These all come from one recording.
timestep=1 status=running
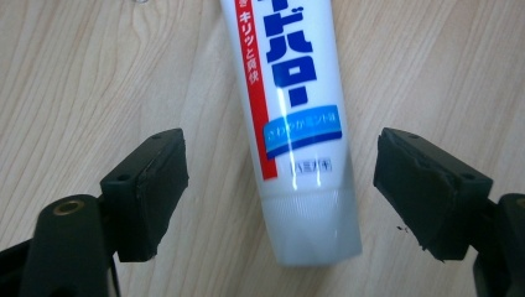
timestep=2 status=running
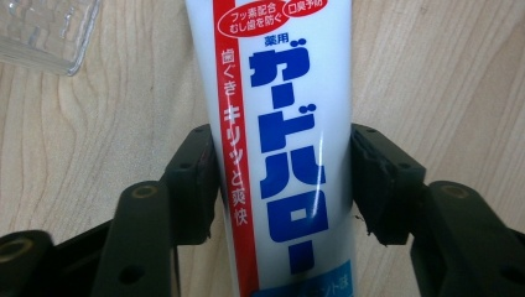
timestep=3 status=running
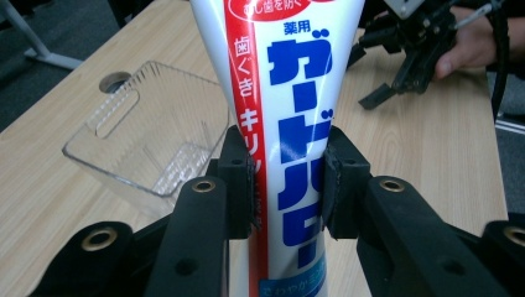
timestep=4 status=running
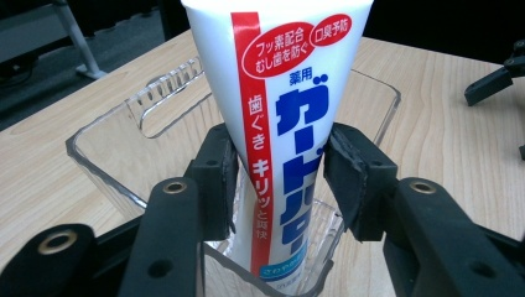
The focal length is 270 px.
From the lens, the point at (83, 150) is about 3.6 in away.
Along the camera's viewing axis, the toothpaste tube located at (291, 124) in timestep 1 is 4.2 in out.
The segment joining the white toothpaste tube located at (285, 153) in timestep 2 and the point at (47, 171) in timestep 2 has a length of 3.9 in.
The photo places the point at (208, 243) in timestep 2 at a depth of 4.3 in.
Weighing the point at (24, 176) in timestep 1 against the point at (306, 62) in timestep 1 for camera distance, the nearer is the point at (306, 62) in timestep 1.
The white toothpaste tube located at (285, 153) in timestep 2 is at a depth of 3.1 in.
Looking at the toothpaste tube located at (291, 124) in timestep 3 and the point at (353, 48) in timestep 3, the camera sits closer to the toothpaste tube located at (291, 124) in timestep 3.
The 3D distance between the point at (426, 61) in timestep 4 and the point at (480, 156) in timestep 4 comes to 6.8 in.
